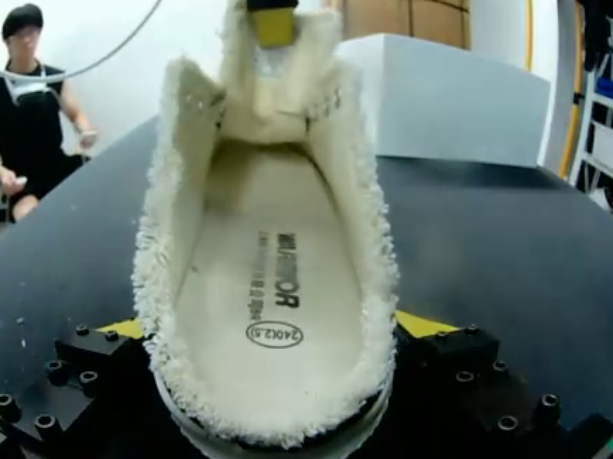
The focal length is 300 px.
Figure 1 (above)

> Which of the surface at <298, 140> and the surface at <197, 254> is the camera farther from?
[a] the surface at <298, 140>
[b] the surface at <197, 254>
[a] the surface at <298, 140>
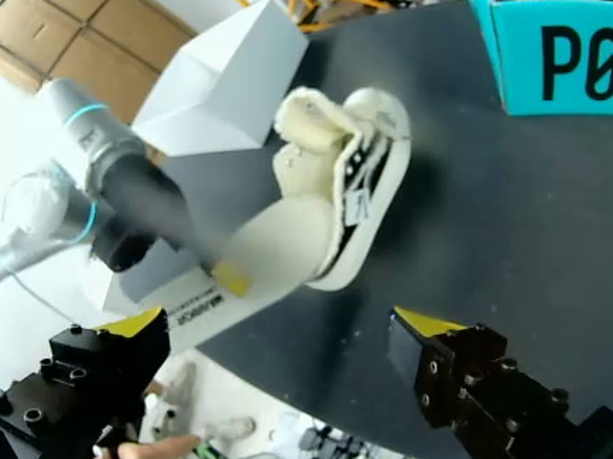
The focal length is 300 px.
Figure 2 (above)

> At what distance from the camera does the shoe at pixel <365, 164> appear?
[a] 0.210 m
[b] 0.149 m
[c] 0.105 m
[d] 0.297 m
[d] 0.297 m
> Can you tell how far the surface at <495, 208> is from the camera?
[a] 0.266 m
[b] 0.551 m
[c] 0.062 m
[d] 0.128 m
[a] 0.266 m
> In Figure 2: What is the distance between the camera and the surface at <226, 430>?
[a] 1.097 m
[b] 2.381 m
[a] 1.097 m
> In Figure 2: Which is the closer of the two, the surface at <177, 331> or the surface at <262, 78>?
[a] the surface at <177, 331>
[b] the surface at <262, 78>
[a] the surface at <177, 331>
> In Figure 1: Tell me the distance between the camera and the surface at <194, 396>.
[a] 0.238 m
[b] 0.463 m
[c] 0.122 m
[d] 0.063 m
[d] 0.063 m
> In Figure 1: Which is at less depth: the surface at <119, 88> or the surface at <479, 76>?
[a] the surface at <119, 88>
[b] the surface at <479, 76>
[b] the surface at <479, 76>
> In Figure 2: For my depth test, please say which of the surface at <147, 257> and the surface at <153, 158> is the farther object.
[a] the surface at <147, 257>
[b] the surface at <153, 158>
[b] the surface at <153, 158>
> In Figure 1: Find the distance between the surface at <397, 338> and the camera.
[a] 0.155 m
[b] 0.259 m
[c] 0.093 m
[c] 0.093 m
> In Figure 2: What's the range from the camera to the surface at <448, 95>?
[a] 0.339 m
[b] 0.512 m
[a] 0.339 m
